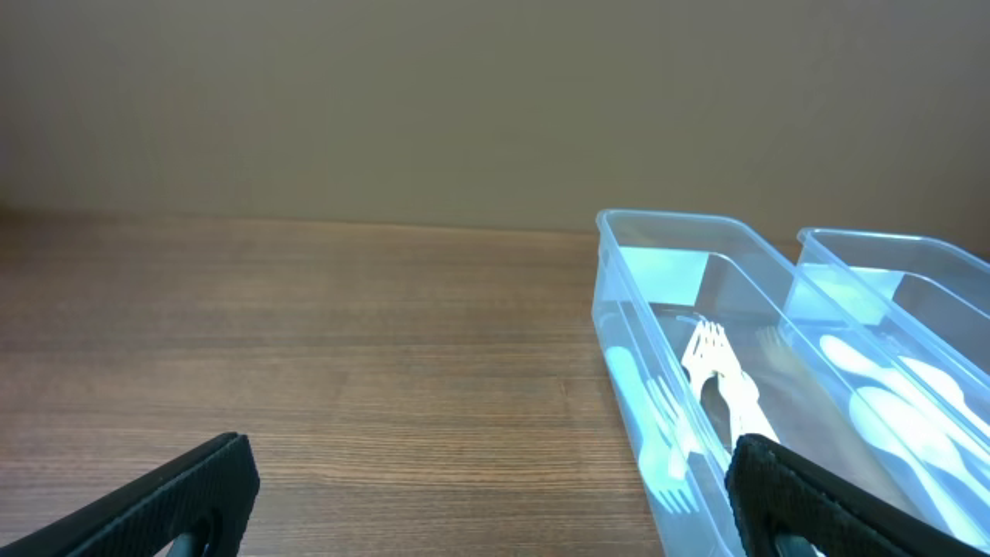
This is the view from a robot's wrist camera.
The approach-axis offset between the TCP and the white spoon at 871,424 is 209 mm.
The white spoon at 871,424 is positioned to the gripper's right.
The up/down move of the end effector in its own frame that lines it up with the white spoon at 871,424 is 182 mm down.
